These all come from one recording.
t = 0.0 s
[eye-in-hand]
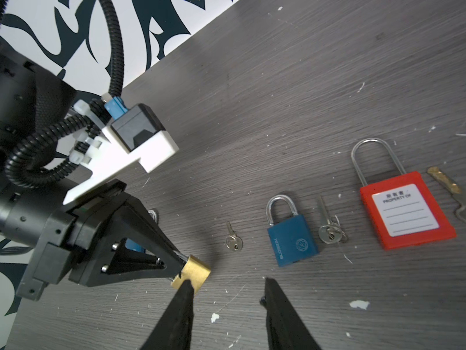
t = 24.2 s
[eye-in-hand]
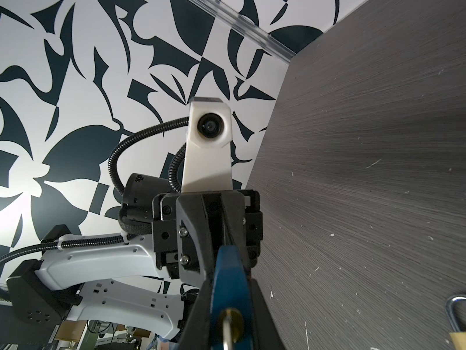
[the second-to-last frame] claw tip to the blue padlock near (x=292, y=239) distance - 10.1 cm
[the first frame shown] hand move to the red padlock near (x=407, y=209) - Right: 12.7 cm, up: 0.7 cm and forward: 5.0 cm
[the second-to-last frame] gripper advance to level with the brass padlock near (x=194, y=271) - 7.4 cm
